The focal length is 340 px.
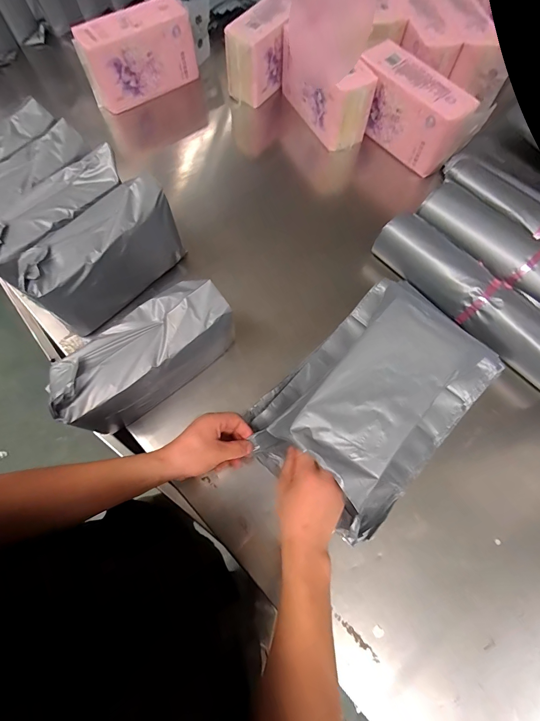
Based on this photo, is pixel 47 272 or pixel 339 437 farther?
pixel 47 272

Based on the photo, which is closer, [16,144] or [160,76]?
[16,144]

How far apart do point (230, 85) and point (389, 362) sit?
2.546ft

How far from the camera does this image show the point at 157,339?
454 mm

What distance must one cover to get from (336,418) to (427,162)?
2.051 feet

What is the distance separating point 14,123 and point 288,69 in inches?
23.74

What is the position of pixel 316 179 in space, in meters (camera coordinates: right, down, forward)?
(0.114, -0.449, 0.834)

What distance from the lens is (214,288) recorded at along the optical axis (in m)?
0.47

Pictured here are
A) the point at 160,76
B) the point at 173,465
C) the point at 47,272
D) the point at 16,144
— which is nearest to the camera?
the point at 173,465

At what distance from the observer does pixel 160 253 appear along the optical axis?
1.879 feet

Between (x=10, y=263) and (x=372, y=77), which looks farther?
(x=372, y=77)

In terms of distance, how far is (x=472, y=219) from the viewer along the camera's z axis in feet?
2.09

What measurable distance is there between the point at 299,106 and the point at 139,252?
1.879ft

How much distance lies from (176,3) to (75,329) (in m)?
0.76

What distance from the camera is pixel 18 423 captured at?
4.645 ft

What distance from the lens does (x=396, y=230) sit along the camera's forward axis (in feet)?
1.99

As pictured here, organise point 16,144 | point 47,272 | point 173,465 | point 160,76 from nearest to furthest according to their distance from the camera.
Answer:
point 173,465 → point 47,272 → point 16,144 → point 160,76

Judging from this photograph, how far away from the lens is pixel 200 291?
461mm

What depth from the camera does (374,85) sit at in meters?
0.68

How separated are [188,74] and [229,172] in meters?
0.22

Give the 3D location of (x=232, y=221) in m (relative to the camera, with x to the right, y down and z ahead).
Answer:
(-0.096, -0.351, 0.855)

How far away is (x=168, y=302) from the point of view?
0.47m

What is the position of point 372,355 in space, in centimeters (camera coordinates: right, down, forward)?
(14.3, -0.7, 47.2)
